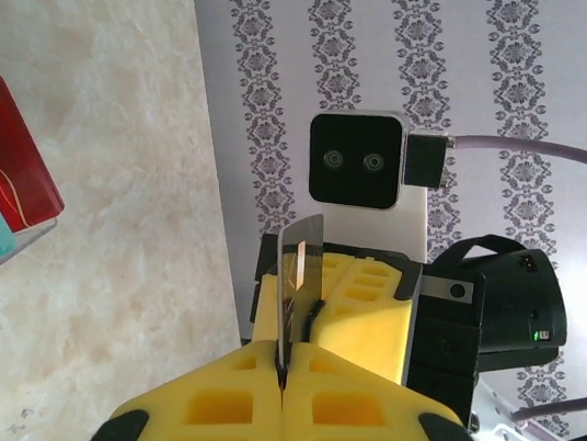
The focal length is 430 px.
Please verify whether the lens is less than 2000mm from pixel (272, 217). yes
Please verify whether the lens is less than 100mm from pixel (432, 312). no
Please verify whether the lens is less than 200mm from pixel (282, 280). yes
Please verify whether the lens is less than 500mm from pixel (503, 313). yes
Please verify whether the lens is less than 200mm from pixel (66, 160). no
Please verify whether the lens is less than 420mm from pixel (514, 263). yes
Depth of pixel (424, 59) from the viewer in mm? 674
